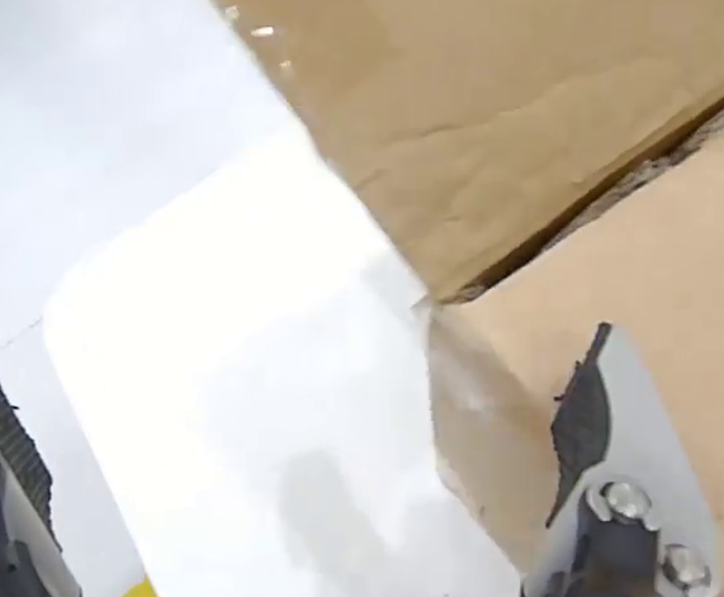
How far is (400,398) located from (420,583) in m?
0.086

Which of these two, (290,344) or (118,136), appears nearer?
(290,344)

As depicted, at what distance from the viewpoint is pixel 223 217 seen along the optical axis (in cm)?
38.3

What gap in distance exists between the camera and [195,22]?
1.592 metres

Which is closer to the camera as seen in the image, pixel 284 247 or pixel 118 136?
pixel 284 247

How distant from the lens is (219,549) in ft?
0.920

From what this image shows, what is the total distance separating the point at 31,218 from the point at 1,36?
81.5 centimetres

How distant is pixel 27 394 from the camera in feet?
3.617

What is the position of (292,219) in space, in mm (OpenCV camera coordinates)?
(-43, -49, 376)

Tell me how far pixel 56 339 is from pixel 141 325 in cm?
5.7

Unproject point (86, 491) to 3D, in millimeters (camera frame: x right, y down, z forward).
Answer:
(-472, 334, 995)

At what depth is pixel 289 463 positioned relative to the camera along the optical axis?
29.9 cm

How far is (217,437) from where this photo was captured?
310 mm

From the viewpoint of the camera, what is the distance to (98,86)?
5.011 feet

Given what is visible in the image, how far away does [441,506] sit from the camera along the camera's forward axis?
11.12 inches

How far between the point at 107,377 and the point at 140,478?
6.6cm

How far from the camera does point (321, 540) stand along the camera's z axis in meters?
0.279

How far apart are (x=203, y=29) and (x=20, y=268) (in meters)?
0.793

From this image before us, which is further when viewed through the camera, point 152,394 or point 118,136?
point 118,136

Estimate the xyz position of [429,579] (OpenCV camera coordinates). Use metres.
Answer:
(0.029, 0.121, 0.267)

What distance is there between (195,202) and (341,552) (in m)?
0.235
